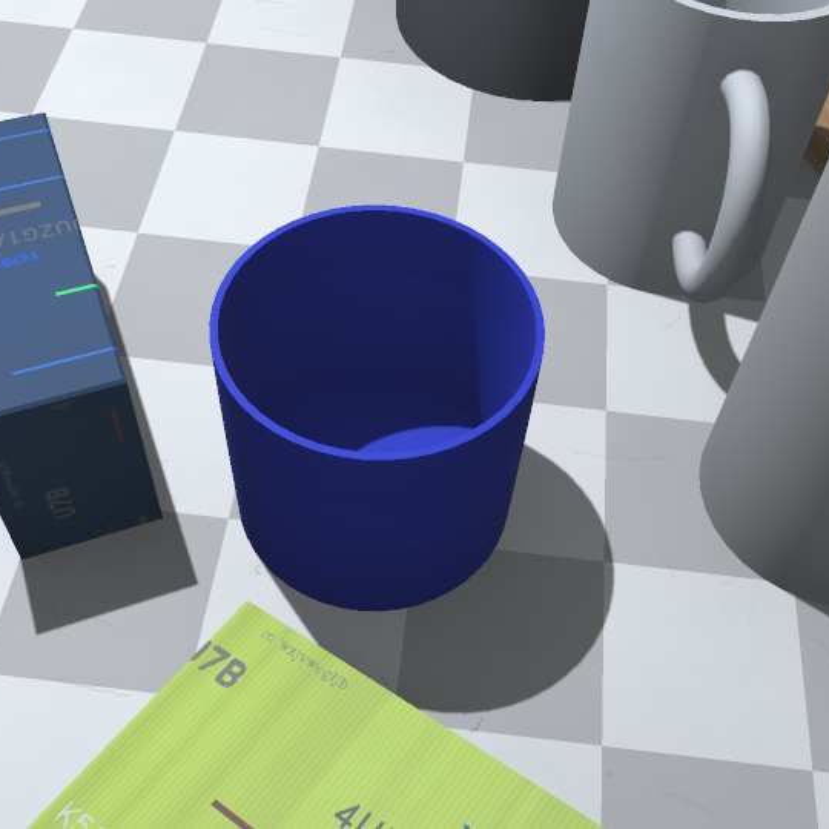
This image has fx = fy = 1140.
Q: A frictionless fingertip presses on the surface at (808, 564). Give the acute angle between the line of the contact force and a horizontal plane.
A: About 0 deg.
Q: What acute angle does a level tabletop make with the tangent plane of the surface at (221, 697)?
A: About 12 deg.
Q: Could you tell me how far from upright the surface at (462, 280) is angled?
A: About 0 deg.
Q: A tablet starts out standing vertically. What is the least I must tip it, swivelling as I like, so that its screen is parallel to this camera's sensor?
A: About 54 deg.
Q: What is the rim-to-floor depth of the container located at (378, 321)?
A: About 6.6 centimeters.
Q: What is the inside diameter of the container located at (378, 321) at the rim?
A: About 7.1 centimeters.
